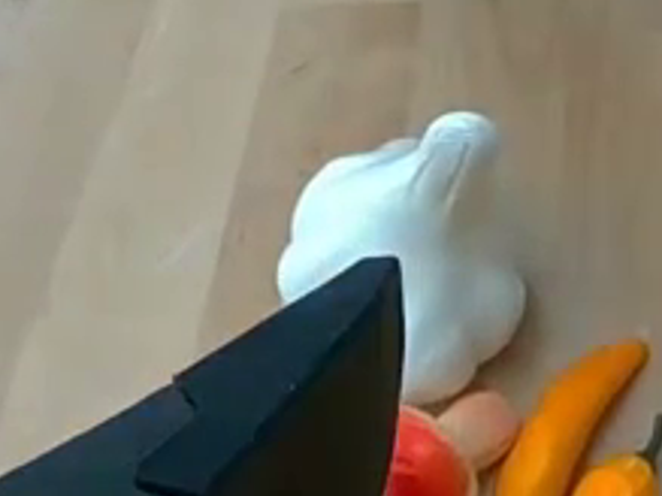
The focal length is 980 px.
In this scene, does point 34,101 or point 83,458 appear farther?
point 34,101

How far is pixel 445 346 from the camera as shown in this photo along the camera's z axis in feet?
0.704

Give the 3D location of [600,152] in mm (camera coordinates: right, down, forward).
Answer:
(75, -26, 264)

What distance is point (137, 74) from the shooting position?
32.8cm

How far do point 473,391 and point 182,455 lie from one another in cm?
17.2

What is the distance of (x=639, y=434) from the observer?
0.217 meters

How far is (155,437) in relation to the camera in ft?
0.236

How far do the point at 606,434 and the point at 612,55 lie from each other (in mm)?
121

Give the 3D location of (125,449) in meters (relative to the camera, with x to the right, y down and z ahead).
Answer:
(-0.013, 0.013, 0.070)

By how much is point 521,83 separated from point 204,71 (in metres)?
0.102

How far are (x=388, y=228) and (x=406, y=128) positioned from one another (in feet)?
0.280

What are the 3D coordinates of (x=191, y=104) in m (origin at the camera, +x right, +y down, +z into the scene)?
(-0.041, -0.045, 0.313)

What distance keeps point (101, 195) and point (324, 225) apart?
103mm

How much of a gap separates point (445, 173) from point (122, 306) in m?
0.114

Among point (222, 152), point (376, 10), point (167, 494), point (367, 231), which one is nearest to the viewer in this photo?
point (167, 494)

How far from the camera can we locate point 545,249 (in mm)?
251

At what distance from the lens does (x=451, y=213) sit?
0.203 meters

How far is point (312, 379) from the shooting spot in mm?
79

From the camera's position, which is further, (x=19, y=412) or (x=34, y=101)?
(x=34, y=101)

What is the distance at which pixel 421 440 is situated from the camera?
0.202 metres

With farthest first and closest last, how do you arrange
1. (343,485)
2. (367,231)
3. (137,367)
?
(137,367)
(367,231)
(343,485)

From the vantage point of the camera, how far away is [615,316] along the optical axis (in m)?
0.235
